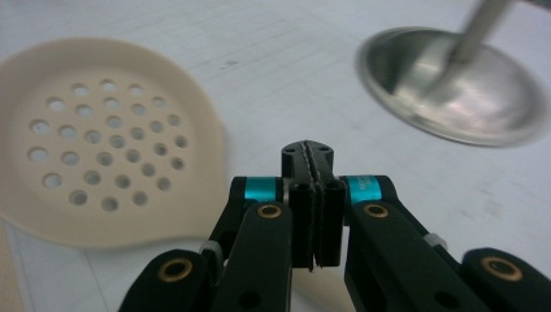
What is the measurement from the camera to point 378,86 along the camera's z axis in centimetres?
21.1

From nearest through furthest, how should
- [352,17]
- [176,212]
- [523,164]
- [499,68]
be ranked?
[176,212] → [523,164] → [499,68] → [352,17]

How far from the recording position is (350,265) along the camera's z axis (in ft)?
0.232

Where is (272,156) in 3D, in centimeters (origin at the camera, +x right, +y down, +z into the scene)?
(-0.2, 0.1, 16.9)

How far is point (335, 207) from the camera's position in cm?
7.3

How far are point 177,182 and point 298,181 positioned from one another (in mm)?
61

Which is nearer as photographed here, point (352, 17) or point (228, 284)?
point (228, 284)

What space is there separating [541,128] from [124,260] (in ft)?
0.893

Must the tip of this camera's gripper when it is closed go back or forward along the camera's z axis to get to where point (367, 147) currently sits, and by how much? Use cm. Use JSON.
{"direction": "forward", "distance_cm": 6.5}

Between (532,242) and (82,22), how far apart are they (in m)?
0.358

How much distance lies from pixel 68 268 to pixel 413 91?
0.231 meters

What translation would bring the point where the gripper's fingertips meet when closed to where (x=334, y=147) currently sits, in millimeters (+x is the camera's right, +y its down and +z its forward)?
(28, -12, 64)

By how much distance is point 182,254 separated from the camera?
5.7cm

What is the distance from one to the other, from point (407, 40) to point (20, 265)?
0.301m

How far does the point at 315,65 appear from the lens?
227mm

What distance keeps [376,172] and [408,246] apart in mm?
117

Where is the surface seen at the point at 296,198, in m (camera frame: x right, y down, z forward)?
(0.006, 0.011, 0.074)

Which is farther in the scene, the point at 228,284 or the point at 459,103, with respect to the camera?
the point at 459,103

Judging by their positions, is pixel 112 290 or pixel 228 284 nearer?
pixel 228 284

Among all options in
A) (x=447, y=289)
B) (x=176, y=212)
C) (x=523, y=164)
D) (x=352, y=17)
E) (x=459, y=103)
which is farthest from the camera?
(x=352, y=17)

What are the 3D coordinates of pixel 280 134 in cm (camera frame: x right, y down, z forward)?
(0.3, -1.3, 18.0)

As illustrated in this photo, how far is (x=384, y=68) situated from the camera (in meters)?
0.222

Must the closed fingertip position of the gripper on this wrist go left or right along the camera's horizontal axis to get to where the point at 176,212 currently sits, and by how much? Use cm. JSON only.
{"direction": "left", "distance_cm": 5.0}

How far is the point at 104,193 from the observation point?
0.327ft

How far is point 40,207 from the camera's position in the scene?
0.105m

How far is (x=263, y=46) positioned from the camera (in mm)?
239

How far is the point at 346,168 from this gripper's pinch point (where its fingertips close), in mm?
64
